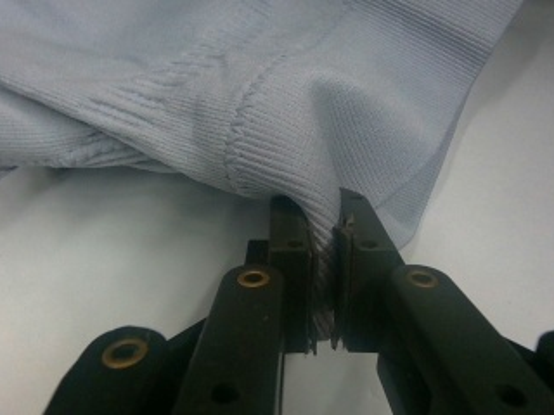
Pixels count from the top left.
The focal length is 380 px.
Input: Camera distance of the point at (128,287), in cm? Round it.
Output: 13cm
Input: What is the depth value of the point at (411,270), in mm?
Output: 74mm
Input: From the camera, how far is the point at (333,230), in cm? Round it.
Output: 9cm
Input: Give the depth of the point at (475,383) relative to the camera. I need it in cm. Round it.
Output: 5cm
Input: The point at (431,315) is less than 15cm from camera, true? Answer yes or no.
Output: yes
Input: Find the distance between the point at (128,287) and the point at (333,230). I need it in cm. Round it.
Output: 8cm
